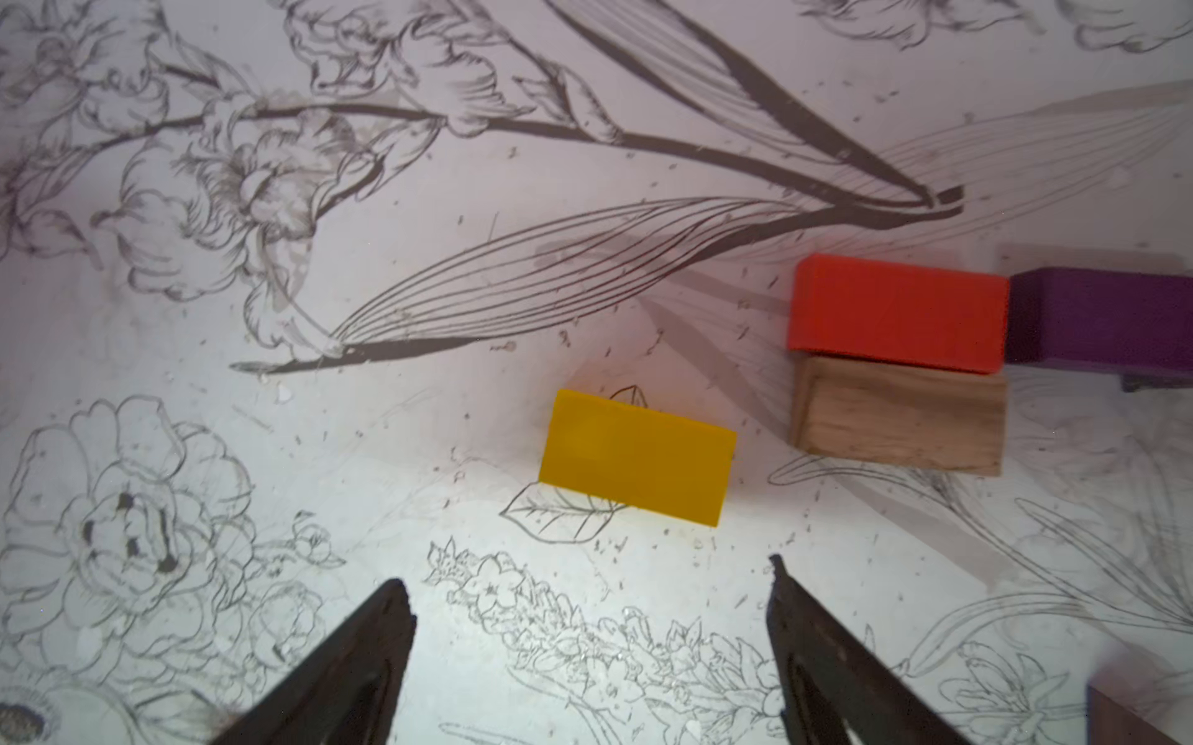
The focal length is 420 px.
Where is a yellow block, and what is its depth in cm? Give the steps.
Position in the image: (637, 457)
Opposite edges: (548, 434), (728, 480)
Apparent span = √((728 - 548)² + (480 - 434)²) = 186 px
True span ≈ 6.0 cm
Depth = focal length × true span / apparent span = 420 × 6.0 / 186 = 13.5 cm
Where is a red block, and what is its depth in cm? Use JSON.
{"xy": [896, 312], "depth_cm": 13.4}
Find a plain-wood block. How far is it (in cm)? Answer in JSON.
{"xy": [900, 416], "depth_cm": 13.3}
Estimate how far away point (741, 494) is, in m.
0.150
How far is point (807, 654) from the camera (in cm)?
7.9
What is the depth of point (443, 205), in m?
0.160
